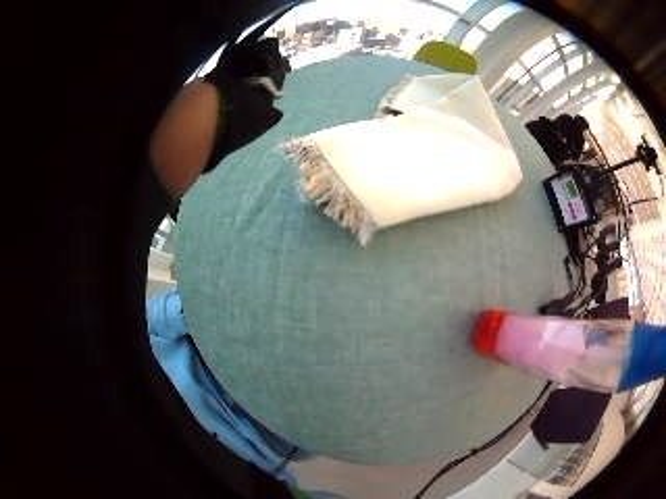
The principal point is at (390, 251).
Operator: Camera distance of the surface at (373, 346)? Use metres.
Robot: 0.123 m
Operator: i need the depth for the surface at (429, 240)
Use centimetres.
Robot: 15.7 cm
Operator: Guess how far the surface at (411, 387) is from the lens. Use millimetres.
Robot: 117 mm
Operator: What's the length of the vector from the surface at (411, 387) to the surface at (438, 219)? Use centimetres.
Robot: 16.2 cm
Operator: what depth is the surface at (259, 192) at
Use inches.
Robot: 5.3 in
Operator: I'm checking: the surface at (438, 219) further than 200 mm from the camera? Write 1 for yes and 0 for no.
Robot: 0
